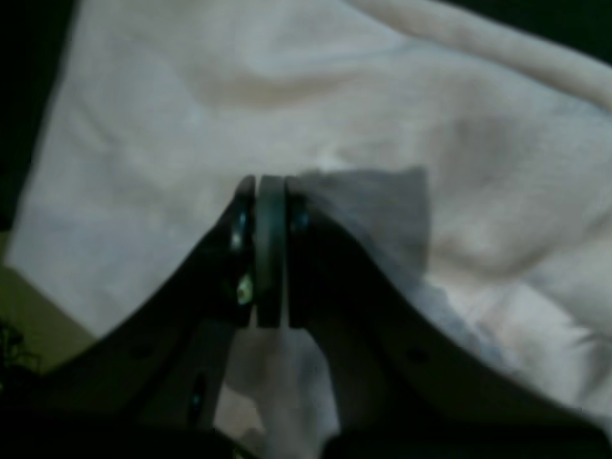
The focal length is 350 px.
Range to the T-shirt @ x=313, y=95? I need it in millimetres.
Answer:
124 mm
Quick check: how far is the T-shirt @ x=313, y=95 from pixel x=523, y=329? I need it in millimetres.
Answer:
102 mm
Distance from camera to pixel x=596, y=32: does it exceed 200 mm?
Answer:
nope
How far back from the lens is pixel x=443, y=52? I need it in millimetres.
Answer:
107 mm
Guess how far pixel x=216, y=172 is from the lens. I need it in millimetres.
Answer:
144 mm
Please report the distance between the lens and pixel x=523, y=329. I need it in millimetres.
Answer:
114 mm
